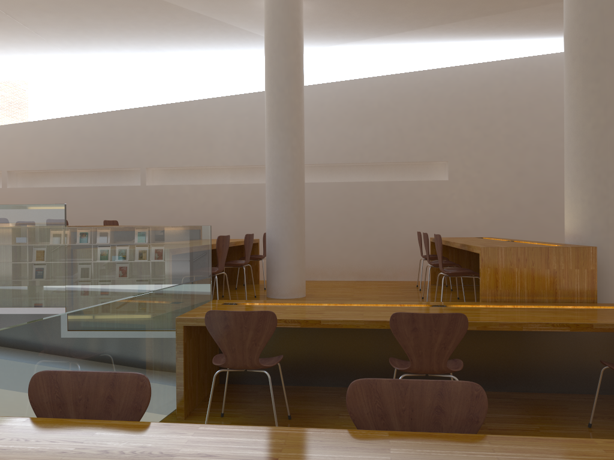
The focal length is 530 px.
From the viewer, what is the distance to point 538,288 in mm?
3630

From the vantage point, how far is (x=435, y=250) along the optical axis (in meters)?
6.78

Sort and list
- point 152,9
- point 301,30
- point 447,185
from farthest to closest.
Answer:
1. point 447,185
2. point 152,9
3. point 301,30

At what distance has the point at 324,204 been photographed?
7464mm

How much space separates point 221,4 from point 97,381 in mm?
5402

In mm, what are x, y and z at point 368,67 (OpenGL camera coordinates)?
(867, 2287, -7498)

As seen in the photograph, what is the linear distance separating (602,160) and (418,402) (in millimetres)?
3274

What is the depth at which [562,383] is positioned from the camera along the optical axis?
3.56m

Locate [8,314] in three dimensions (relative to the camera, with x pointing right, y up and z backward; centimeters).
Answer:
(-235, -67, -420)

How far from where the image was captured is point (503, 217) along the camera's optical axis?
23.5 ft

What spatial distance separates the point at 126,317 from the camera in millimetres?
2730

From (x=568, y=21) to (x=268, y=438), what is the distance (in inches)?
163

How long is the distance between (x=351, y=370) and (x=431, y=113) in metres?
4.60

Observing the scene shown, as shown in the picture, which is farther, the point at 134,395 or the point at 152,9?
the point at 152,9

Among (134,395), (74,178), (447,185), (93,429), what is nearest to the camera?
(93,429)

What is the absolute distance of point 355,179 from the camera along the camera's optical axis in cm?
763

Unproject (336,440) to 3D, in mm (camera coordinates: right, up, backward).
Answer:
(73, -519, -1309)

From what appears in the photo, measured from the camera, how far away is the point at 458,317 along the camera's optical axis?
265 cm

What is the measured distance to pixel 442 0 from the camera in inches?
228

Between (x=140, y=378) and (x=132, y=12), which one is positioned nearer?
(x=140, y=378)

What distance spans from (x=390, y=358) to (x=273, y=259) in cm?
287

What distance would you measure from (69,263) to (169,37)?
4184 millimetres
